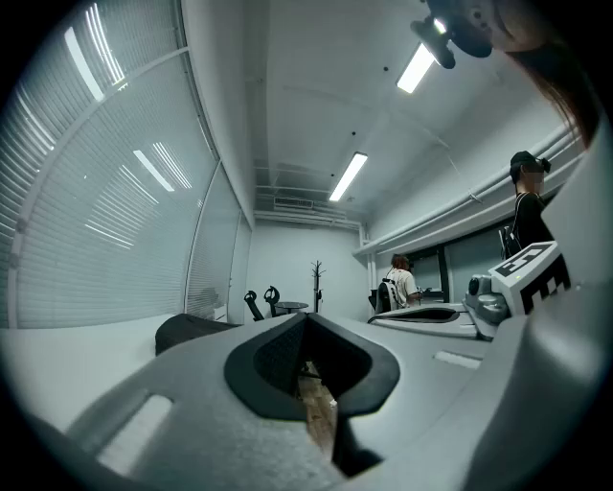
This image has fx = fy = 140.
the spot at pixel x=362, y=235 z-depth = 3.83 m
the spot at pixel x=366, y=348 z-depth = 0.06 m
the spot at pixel x=209, y=178 z-depth = 1.20 m
the spot at pixel x=350, y=214 z-depth = 3.96 m
the spot at pixel x=207, y=184 z-depth = 1.18 m
the spot at pixel x=330, y=156 z-depth = 2.52 m
the spot at pixel x=221, y=272 camera depth = 1.73 m
